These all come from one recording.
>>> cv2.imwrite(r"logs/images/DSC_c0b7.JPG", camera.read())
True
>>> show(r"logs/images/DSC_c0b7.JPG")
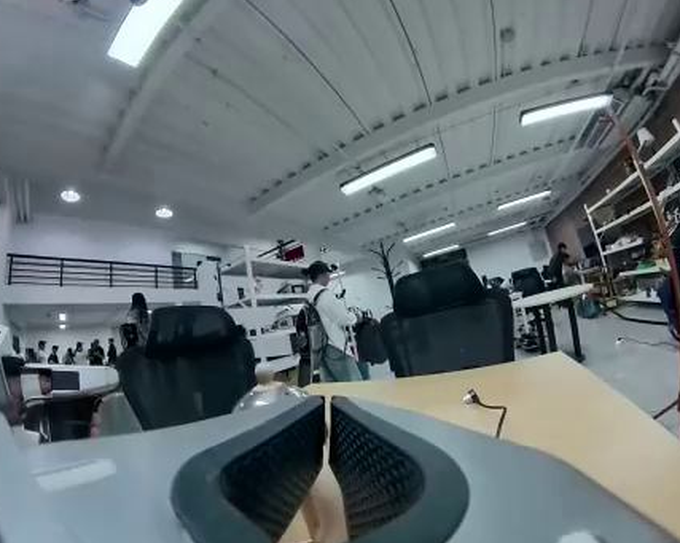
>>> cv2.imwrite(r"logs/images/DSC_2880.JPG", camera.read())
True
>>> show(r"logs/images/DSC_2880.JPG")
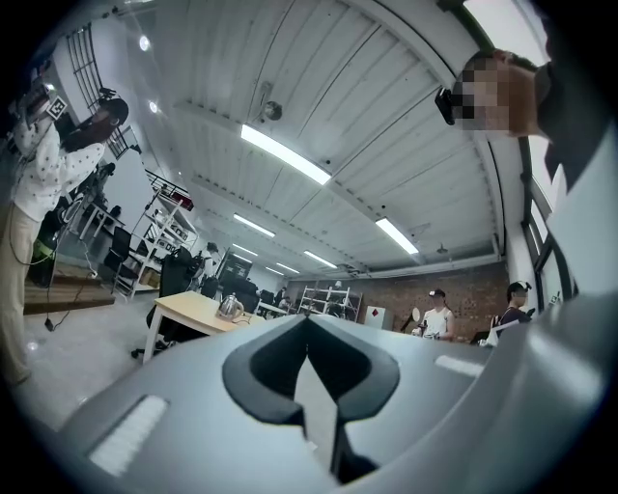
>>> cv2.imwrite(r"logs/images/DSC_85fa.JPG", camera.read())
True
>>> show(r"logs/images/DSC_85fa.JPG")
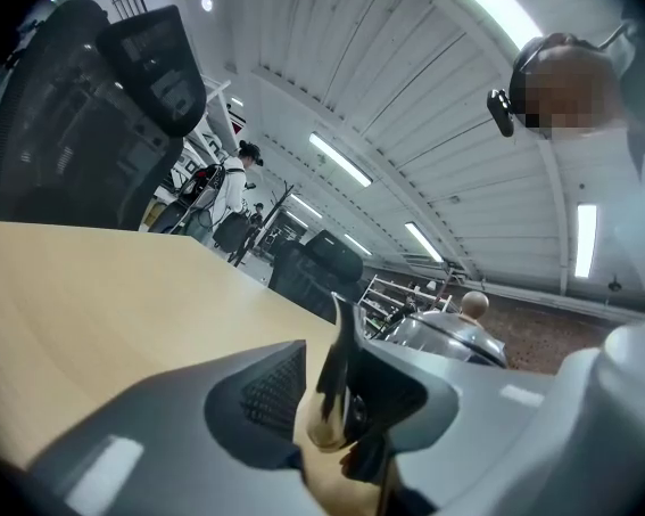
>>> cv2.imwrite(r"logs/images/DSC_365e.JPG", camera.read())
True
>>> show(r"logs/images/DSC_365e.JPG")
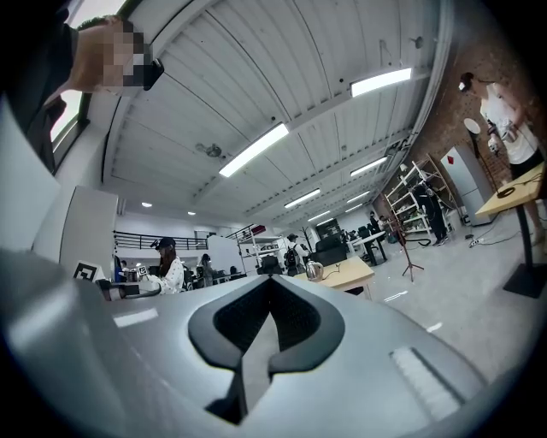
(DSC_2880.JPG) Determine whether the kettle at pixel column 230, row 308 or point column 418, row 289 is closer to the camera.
the kettle at pixel column 230, row 308
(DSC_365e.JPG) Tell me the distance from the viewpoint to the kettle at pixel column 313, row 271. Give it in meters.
0.85 m
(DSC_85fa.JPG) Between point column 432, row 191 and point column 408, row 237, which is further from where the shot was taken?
point column 408, row 237
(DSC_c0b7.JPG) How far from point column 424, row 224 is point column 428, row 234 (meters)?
0.17 m
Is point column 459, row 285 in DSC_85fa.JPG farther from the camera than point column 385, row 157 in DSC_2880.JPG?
yes
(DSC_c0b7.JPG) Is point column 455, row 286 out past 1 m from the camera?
no
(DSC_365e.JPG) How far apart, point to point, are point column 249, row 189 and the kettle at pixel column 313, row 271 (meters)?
1.88 m
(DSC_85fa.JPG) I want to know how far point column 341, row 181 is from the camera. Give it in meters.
2.62 m
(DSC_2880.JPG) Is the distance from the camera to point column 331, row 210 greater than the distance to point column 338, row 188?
yes
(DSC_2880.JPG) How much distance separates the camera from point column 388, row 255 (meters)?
2.60 m
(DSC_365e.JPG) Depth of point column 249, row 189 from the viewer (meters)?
2.35 m
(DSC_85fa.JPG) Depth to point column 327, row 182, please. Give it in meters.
2.90 m
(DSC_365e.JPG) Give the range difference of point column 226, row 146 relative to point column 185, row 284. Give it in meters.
0.60 m
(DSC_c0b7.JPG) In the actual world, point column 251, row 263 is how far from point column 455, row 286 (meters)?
1.51 m
